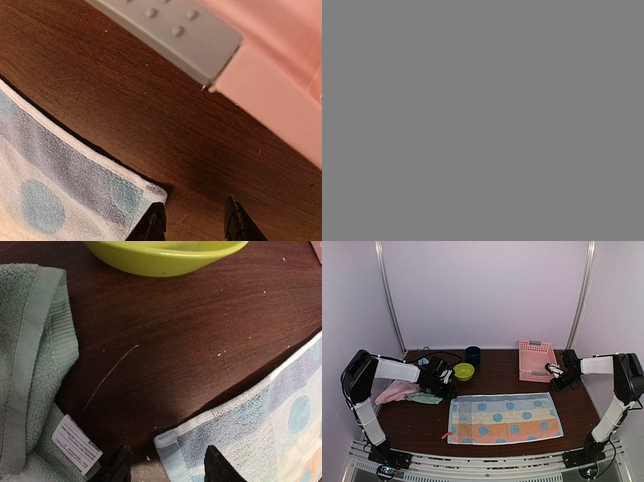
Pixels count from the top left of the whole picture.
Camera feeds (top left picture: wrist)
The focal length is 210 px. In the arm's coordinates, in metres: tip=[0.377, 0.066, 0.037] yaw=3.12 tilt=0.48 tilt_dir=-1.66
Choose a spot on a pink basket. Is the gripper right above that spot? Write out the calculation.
Pink basket: at (287, 47)
Going straight down, the gripper lands at: (194, 193)
Error right in the image ~ 0.061 m
Error up in the image ~ 0.089 m
Image right, in the arm's axes = (cos(yaw), sin(yaw)) = (cos(3.12), sin(3.12)) = (-1.000, 0.022)
Image up, in the arm's axes = (-sin(yaw), cos(yaw)) = (-0.022, -1.000)
Move = error right * image right + error up * image up = 0.061 * (-1.000, 0.022) + 0.089 * (-0.022, -1.000) = (-0.063, -0.088) m
Goal = tip + move = (0.377, 0.066) + (-0.063, -0.088) = (0.314, -0.022) m
Distance to move = sqrt((-0.063)**2 + (-0.088)**2) = 0.108 m
Lined up (within 0.02 m)? 0.108 >= 0.02, so no
